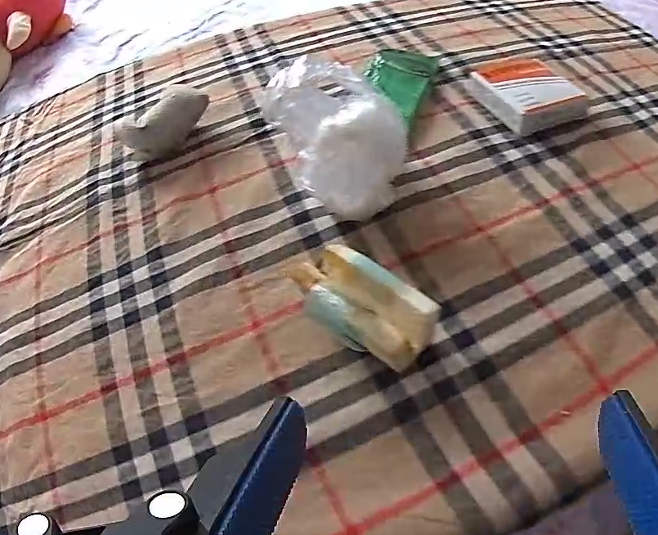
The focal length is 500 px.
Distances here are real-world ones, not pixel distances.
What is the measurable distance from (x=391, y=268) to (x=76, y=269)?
154mm

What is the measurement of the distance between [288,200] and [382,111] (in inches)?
2.45

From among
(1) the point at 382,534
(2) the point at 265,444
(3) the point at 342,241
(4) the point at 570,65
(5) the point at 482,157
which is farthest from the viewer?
(4) the point at 570,65

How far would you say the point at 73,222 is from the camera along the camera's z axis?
25.0 cm

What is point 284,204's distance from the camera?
0.23m

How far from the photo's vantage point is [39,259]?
236 mm

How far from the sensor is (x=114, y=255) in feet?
0.75

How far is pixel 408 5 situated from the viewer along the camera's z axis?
37.6 cm

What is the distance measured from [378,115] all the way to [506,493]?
0.15 metres

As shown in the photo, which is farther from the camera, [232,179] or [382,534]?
[232,179]

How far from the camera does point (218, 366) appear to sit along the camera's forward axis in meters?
0.18

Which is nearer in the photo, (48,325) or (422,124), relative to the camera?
(48,325)

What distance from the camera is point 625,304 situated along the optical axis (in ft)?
0.57

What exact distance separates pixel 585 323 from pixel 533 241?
4.5cm

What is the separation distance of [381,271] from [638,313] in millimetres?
105

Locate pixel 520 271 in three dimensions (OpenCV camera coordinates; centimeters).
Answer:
(7.7, 0.2, 19.3)

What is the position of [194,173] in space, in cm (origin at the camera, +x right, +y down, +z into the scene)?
(-7.3, -4.9, 25.7)

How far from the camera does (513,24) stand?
0.34m

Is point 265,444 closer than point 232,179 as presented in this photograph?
Yes

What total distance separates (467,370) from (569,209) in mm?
97

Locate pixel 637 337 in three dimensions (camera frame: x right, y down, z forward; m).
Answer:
(0.117, 0.027, 0.165)

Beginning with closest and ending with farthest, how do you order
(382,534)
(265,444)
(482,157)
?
(265,444) < (382,534) < (482,157)

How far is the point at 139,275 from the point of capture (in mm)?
220
